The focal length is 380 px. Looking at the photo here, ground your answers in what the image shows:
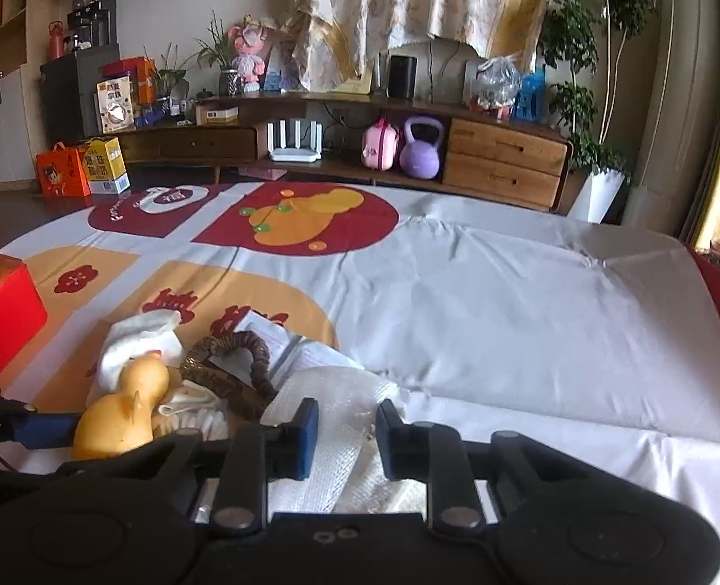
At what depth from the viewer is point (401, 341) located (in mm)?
292

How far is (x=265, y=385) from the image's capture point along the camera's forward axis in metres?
0.227

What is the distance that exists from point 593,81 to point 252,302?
1.762 metres

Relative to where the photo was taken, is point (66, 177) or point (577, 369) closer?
point (577, 369)

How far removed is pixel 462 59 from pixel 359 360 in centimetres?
178.3

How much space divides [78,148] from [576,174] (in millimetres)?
2540

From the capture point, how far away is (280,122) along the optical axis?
169.9cm

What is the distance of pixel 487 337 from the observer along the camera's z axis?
0.992 feet

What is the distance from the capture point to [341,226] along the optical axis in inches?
17.51

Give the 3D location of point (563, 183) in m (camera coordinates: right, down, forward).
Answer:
(0.868, -0.474, 1.436)

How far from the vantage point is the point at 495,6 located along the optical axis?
126.9cm

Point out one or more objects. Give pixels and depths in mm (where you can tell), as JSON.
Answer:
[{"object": "wooden sideboard", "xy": [502, 162], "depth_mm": 1454}, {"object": "duck", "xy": [115, 420], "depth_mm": 153}, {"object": "white foam mesh sleeve", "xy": [337, 394]}]

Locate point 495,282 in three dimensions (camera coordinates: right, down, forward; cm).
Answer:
(13.6, -1.1, 37.0)

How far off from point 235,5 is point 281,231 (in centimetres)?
191.3

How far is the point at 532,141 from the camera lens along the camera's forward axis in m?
1.371

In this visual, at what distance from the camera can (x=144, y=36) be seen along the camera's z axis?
1.675m

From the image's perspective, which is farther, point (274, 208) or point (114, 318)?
point (274, 208)

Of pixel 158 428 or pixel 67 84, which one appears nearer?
pixel 158 428
